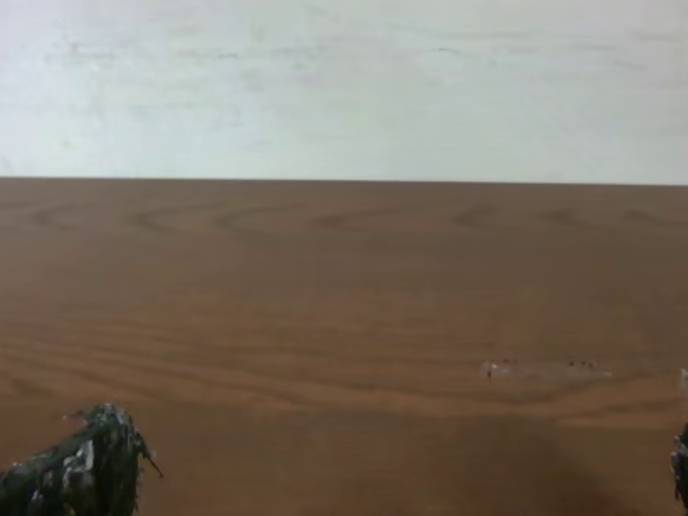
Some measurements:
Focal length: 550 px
point <465, 153> camera range (centimetres) = 58.7
point <145, 478> camera depth (centimetres) = 29.9
farther one between point <404, 437> and point <165, 222> = point <165, 222>
Euclidean point <145, 478>–point <404, 437> (centimetres) = 14.1
